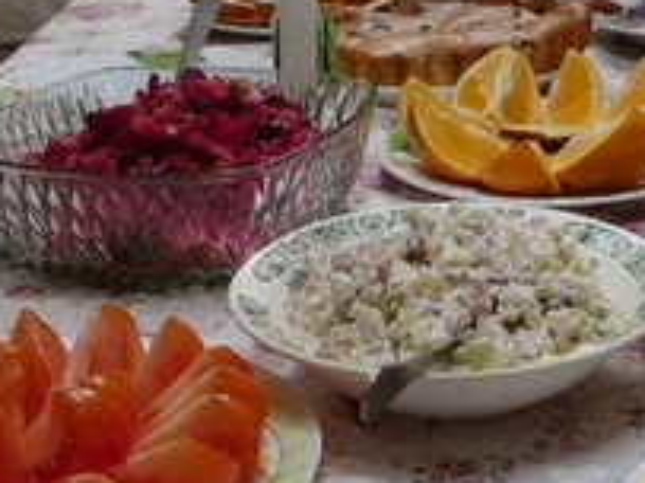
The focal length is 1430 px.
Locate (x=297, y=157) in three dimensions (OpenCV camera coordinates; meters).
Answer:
(-0.02, -0.05, 0.91)

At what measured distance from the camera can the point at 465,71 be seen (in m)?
1.27

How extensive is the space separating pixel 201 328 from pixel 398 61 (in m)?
0.50

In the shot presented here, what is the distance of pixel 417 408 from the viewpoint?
715 millimetres

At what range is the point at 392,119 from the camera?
1.27m

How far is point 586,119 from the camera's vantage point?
1150 millimetres

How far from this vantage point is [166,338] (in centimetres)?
70

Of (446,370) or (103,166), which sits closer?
(446,370)

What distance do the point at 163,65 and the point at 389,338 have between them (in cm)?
65

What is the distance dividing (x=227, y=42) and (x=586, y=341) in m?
0.87

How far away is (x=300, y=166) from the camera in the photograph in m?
0.93

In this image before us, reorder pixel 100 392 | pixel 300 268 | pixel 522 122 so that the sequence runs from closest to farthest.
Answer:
pixel 100 392
pixel 300 268
pixel 522 122

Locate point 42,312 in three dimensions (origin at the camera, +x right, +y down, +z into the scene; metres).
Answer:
(-0.17, 0.05, 0.92)

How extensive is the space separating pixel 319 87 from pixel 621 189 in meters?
0.24

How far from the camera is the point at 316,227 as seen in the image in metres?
0.87

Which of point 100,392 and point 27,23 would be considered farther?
point 27,23

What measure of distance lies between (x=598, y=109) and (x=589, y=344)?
47 centimetres

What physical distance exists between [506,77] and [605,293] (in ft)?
1.43

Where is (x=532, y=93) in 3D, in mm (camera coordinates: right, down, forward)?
(173, -122, 1177)

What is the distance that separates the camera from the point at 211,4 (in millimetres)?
1280

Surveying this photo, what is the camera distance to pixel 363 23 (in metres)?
1.41

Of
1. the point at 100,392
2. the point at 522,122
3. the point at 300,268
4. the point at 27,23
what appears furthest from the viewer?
the point at 27,23

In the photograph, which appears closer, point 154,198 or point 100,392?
point 100,392
